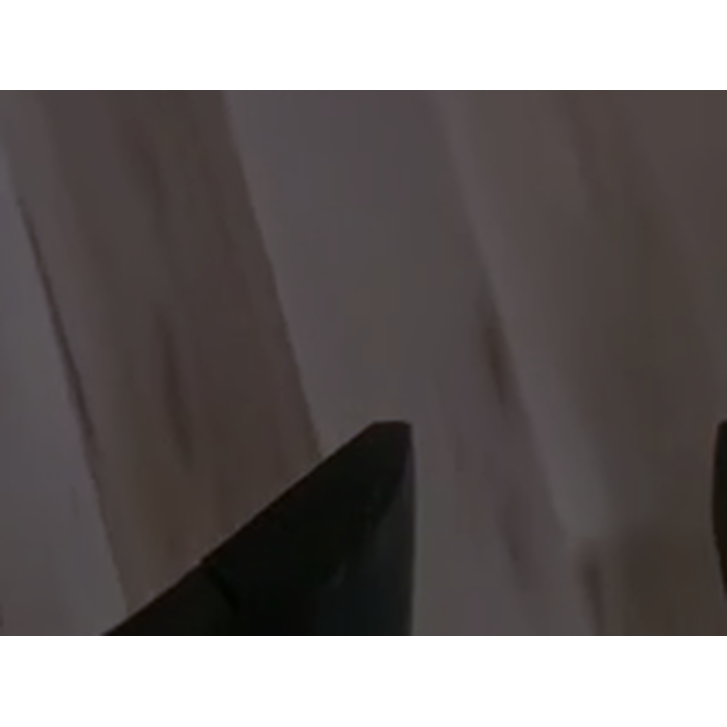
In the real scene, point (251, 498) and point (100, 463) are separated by 30mm, point to point.
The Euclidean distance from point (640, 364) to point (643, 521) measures 34mm.
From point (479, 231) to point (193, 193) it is 60mm.
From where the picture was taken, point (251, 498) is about 226mm away.
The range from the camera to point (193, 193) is 229mm.
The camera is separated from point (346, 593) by 75mm.
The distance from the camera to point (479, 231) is 235mm.
